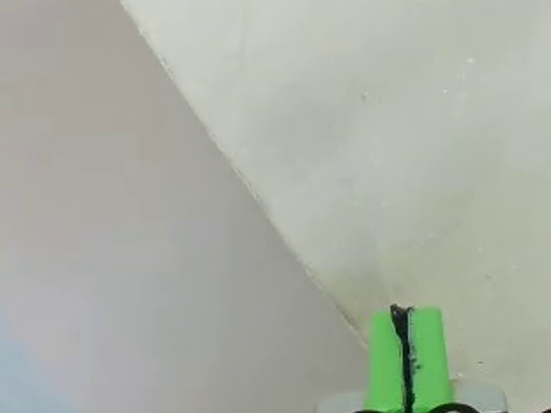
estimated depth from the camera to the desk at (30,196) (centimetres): 41
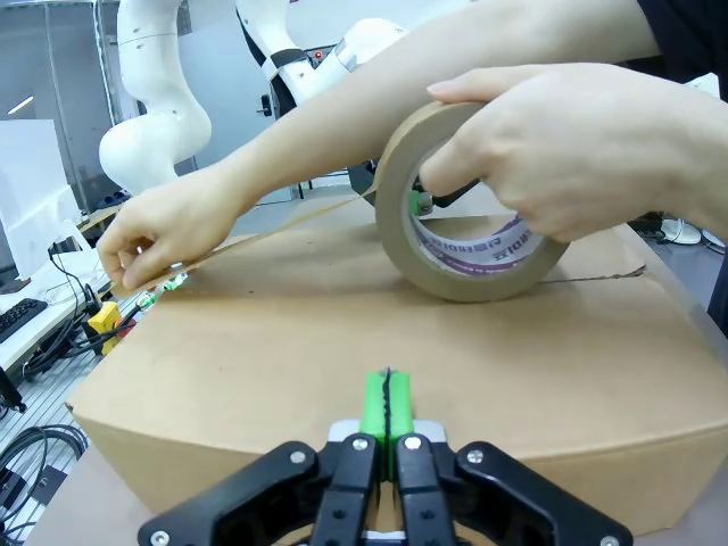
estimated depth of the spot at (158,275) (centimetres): 30
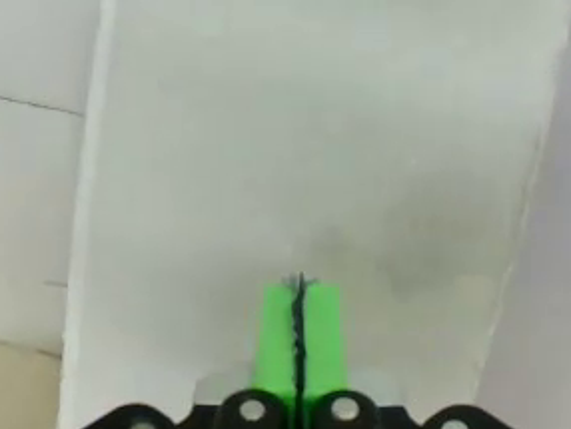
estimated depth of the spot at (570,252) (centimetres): 32
